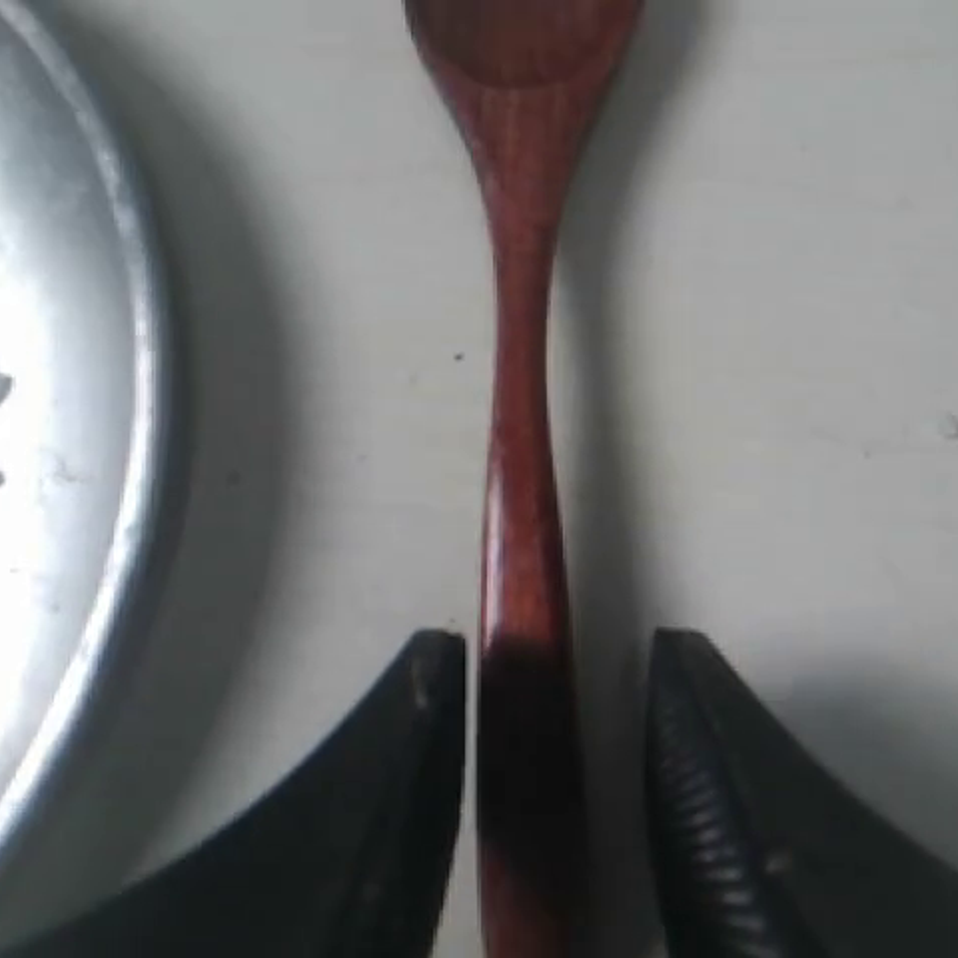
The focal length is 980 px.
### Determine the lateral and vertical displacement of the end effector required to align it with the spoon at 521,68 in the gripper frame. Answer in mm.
Left 5 mm / up 72 mm

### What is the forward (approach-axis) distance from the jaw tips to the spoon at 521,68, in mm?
Approximately 60 mm

